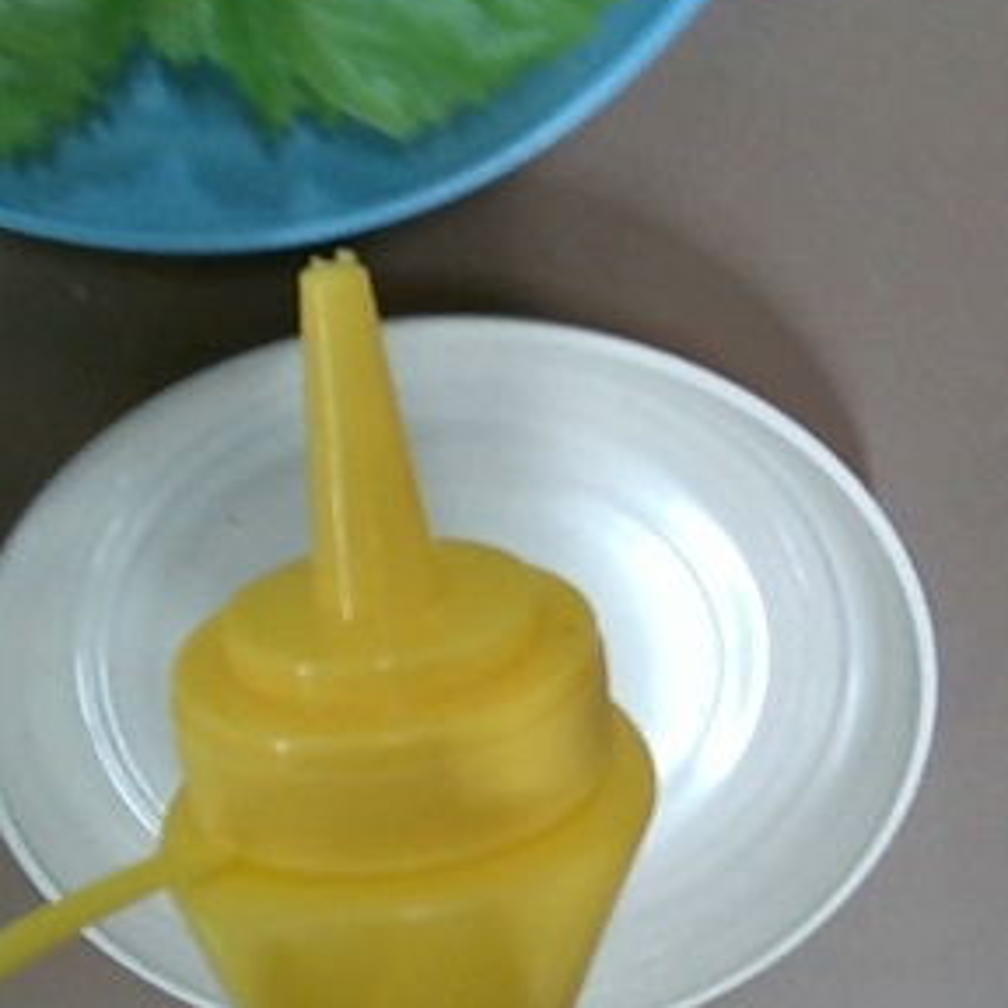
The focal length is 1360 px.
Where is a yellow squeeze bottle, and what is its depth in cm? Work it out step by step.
Pixel: (411, 806)
Edges: (170, 817), (600, 926)
Span in pixels = sqrt((600 - 170)**2 + (926 - 817)**2) = 444 px
Real span ~ 3.7 cm
Distance from the camera = focal length * real span / span in pixels = 1360 * 3.7 / 444 = 11.3 cm
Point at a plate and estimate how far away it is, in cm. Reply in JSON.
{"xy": [747, 575], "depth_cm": 28.8}
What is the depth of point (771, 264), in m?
0.253
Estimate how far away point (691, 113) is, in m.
0.235
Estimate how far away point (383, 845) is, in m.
0.106
